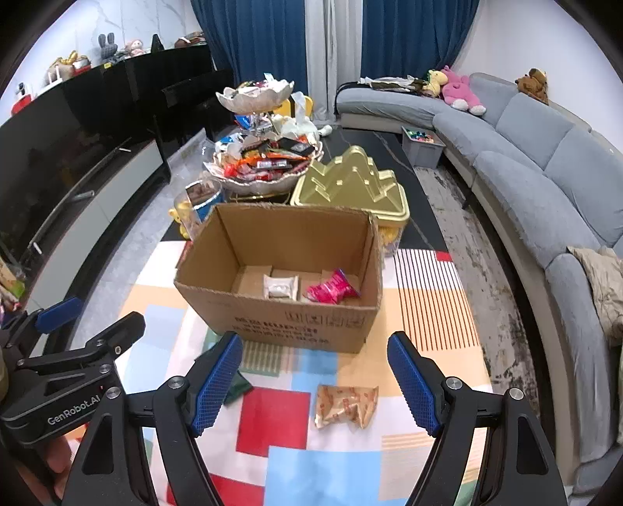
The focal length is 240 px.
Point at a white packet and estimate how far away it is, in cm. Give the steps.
Pixel: (280, 288)
Opposite edges: (263, 288), (298, 288)
Apparent size = 298 − 263 = 35 px
Physical size ≈ 5.7 cm
Depth = focal length × physical size / apparent size = 240 × 5.7 / 35 = 39.1 cm
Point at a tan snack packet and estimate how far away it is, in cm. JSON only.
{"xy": [347, 405], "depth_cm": 26.2}
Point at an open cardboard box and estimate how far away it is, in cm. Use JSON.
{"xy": [280, 315], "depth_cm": 25.5}
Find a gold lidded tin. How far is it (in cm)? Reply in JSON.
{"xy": [351, 187], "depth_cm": 37.4}
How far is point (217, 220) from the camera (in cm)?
34.3
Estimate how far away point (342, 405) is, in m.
0.264
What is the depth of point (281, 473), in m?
0.231
